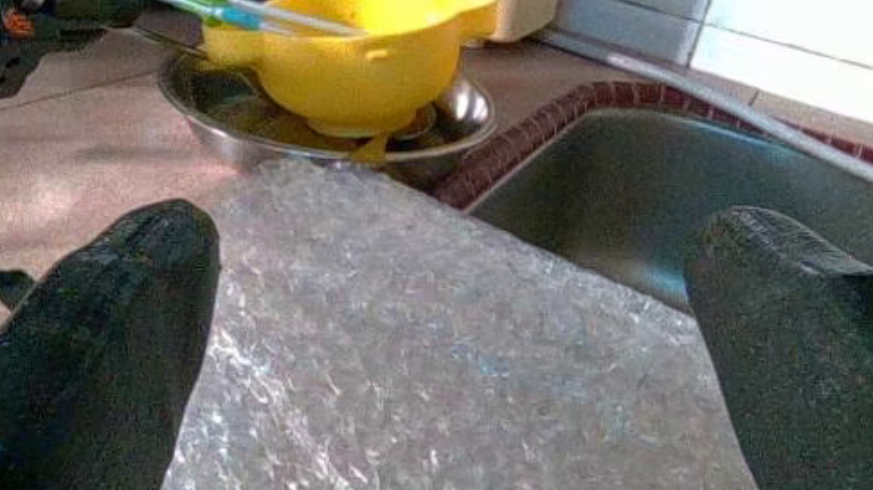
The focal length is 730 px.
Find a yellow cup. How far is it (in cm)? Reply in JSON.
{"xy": [355, 85], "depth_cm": 31.9}
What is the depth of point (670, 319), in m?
0.207
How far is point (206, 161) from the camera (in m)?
0.319
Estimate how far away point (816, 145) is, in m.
0.467
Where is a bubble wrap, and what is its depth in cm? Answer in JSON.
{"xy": [449, 431], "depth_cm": 17.2}
